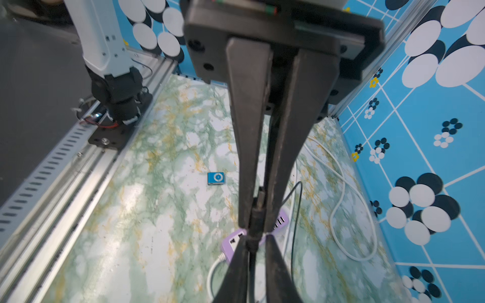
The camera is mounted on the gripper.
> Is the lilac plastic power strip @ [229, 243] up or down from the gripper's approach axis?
down
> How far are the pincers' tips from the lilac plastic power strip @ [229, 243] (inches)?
11.3
